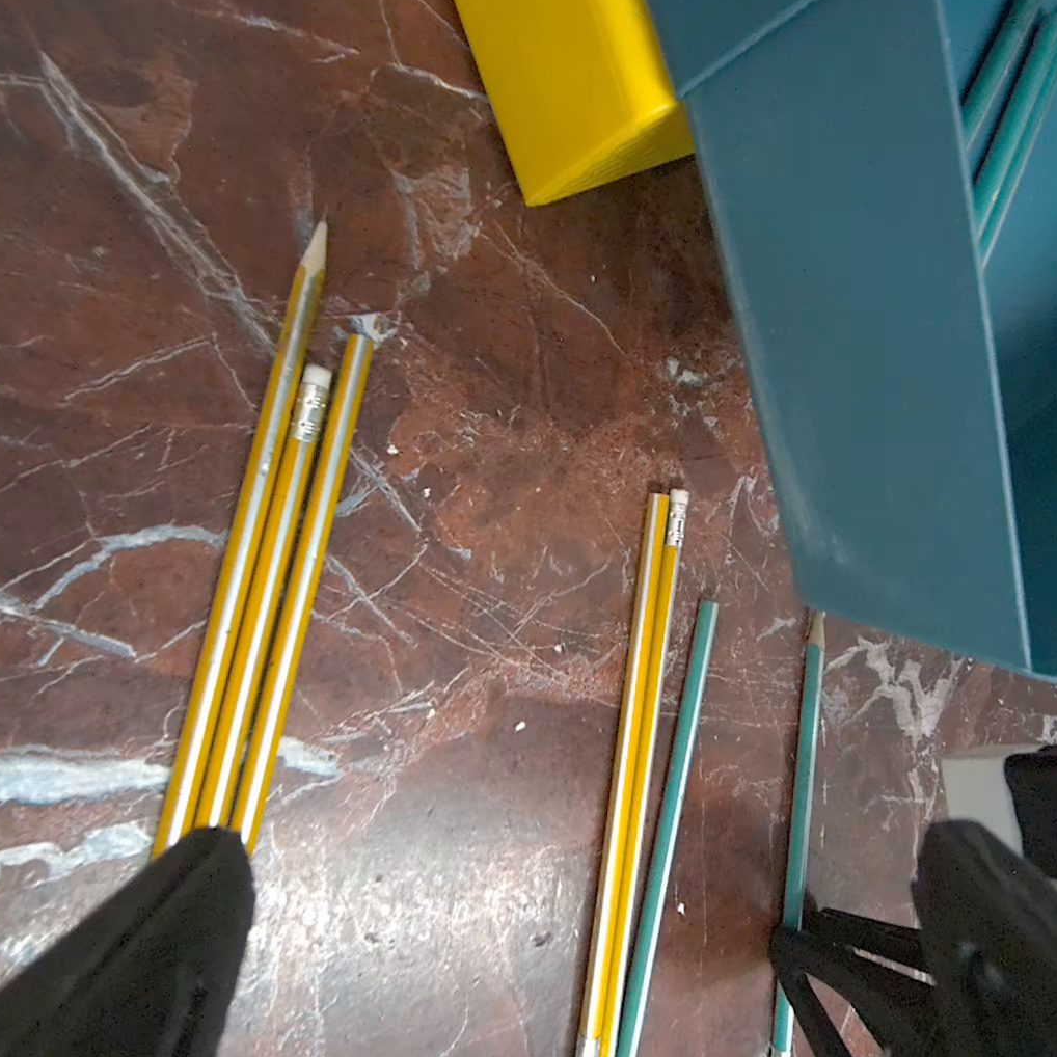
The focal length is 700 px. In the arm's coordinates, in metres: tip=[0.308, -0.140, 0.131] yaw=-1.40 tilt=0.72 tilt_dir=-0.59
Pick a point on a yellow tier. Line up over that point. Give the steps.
Yellow tier: pixel (549, 19)
Going straight down, the gripper lands at: (360, 669)
Gap right in the picture ≈ 0.030 m
Gap up in the picture ≈ 0.157 m
Picture right, in the arm's axes = (cos(yaw), sin(yaw)) = (cos(-1.40), sin(-1.40)) = (0.170, -0.985)
Picture up, in the arm's axes = (-sin(yaw), cos(yaw)) = (0.985, 0.170)
Move = gap right × picture right + gap up × picture up = 0.030 × (0.170, -0.985) + 0.157 × (0.985, 0.170) = (0.160, -0.003) m
New position = tip + move = (0.308, -0.140) + (0.160, -0.003) = (0.468, -0.143) m
Length of the move = √(0.160² + (-0.003)²) = 0.160 m
Lined up already (within 0.02 m)? 0.160 ≥ 0.02, so no
